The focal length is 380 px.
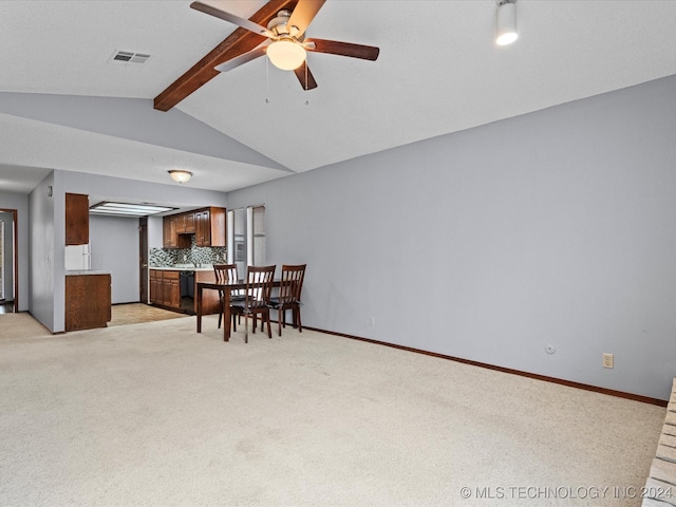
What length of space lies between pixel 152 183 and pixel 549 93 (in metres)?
5.85

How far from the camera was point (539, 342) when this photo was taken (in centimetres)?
336

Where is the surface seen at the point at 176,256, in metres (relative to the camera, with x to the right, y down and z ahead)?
(-3.79, 0.06, 8.84)

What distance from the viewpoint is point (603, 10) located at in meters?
2.33

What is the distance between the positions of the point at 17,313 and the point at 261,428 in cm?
762

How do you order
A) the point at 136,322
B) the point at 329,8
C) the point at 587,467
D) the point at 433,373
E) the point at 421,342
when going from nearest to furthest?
the point at 587,467, the point at 329,8, the point at 433,373, the point at 421,342, the point at 136,322

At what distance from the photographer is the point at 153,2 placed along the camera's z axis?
2535 millimetres

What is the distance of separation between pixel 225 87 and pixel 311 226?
2319mm

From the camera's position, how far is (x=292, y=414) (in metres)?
2.62

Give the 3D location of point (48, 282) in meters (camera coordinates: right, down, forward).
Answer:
(-4.34, 0.43, 5.62)

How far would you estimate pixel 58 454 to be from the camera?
6.92 ft

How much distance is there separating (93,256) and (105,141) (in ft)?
17.4

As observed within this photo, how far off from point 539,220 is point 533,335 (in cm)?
104

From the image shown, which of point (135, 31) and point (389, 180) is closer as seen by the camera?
point (135, 31)

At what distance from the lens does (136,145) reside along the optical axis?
14.1 ft

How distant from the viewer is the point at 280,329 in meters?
5.06

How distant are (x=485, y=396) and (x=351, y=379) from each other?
111 centimetres

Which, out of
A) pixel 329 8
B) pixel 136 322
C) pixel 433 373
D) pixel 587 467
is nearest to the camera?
pixel 587 467

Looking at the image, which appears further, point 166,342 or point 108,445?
point 166,342

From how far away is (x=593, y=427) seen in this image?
243cm

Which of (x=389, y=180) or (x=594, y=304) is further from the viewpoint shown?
(x=389, y=180)

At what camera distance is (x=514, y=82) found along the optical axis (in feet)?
10.2

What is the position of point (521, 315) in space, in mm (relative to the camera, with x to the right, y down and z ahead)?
(1695, 571, 3473)
